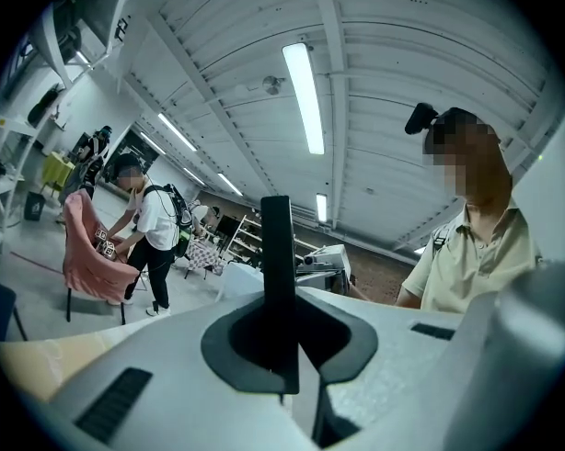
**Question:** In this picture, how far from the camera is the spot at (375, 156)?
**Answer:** Roughly 158.4 centimetres from the viewpoint.

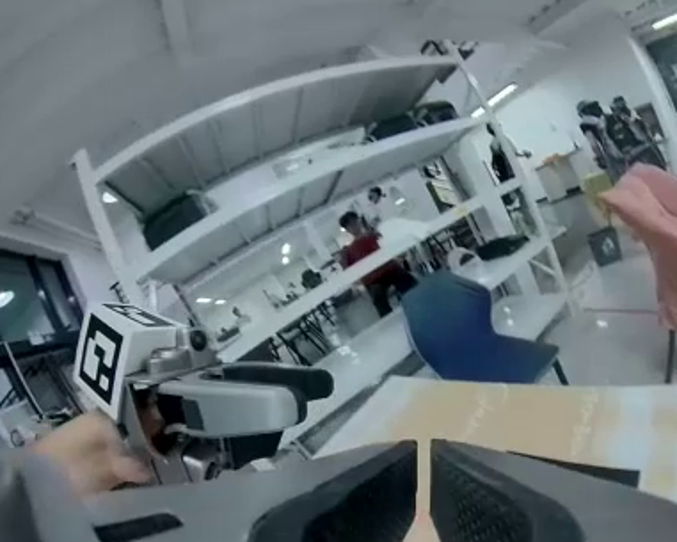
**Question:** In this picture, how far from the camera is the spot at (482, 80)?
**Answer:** Roughly 392.8 centimetres from the viewpoint.

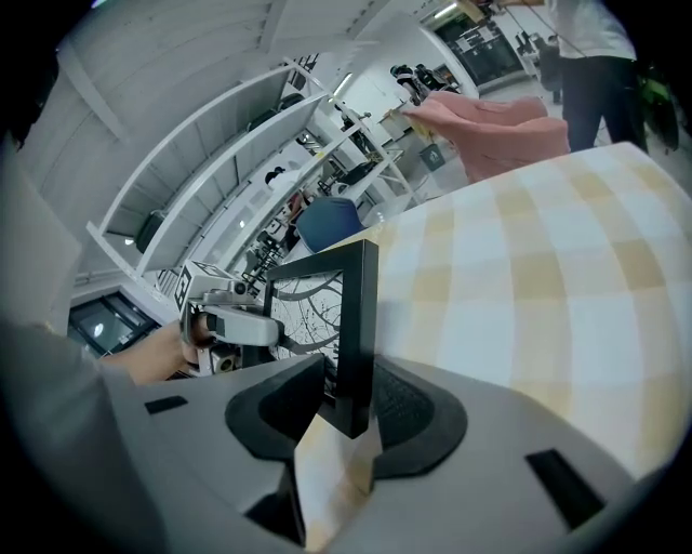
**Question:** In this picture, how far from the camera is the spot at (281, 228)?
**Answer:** Roughly 586.8 centimetres from the viewpoint.

